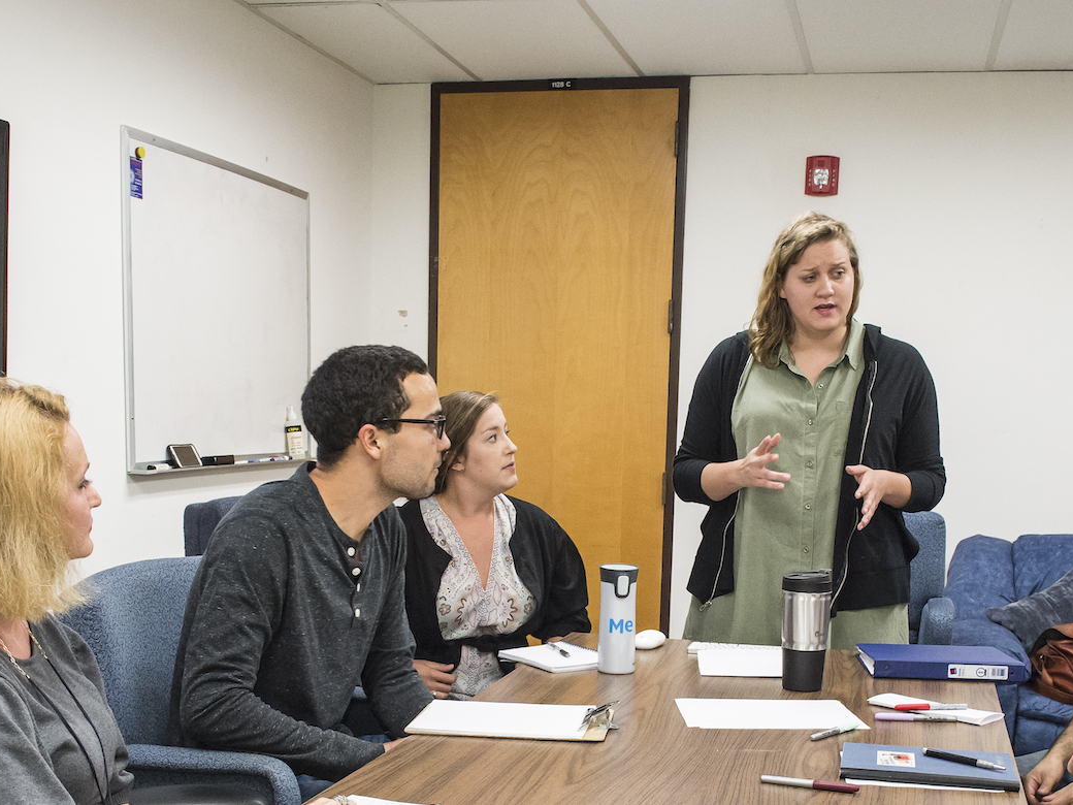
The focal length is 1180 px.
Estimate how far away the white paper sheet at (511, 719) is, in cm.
167.9
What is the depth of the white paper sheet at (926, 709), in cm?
172.8
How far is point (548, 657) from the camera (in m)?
2.086
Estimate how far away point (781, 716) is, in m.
1.743
